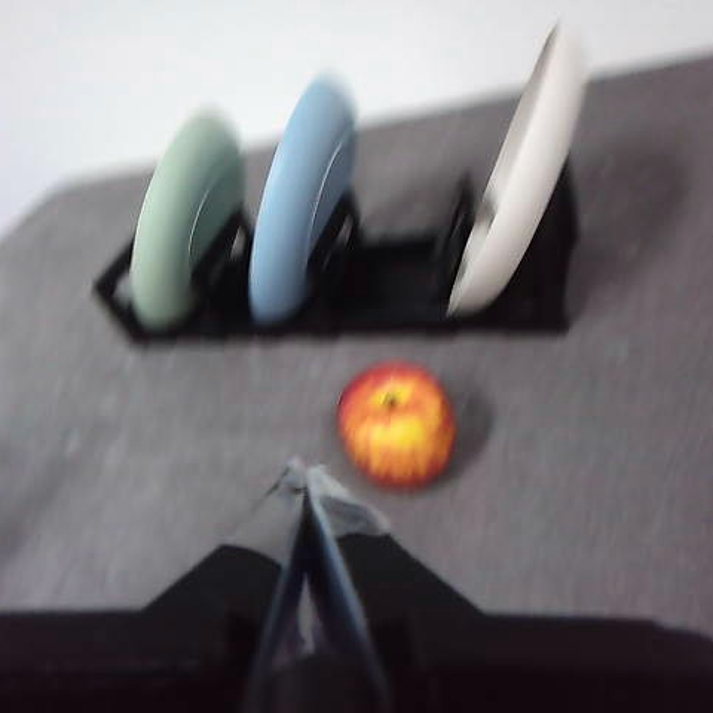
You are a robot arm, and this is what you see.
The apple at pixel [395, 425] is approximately 69 millimetres in width.
